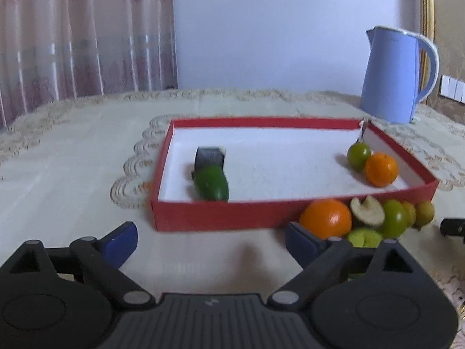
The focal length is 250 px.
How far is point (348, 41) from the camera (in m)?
0.939
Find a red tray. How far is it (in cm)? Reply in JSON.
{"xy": [281, 164], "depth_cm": 30.1}
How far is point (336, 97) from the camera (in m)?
0.640
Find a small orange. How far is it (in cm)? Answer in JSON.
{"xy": [327, 218], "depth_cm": 16.4}
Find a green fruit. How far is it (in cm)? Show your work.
Position in the image: (210, 180)
Endpoints: (196, 190), (226, 180)
Apparent size = √((226 − 196)² + (190 − 180)²) = 32 px
Real size ≈ 2.8 cm
Depth = focal length × real size ÷ apparent size = 250 × 2.8 ÷ 32 = 21.9 cm
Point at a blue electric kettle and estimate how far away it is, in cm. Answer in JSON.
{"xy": [391, 94], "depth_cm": 46.9}
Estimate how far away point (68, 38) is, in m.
0.759
